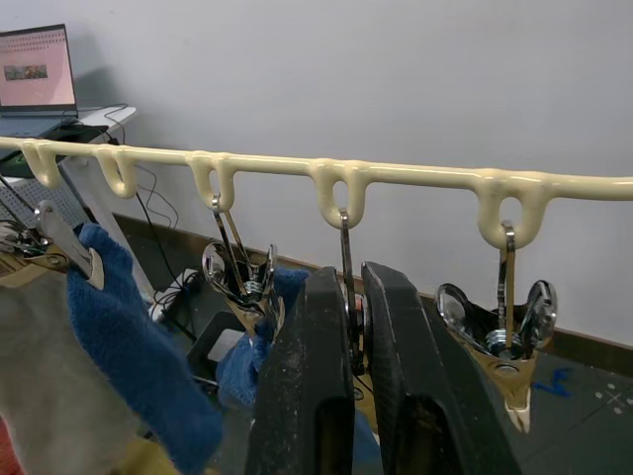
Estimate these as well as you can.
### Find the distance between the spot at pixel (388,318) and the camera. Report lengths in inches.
The spot at pixel (388,318) sits about 2.9 in away.

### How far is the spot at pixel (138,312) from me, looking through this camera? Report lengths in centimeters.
About 20.5 cm from the camera.

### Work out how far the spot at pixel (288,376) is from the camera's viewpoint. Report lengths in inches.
About 2.5 in from the camera.

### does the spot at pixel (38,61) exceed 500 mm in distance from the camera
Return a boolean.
true

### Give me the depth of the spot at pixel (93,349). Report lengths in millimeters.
About 174 mm.

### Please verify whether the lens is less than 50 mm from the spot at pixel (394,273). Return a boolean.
false

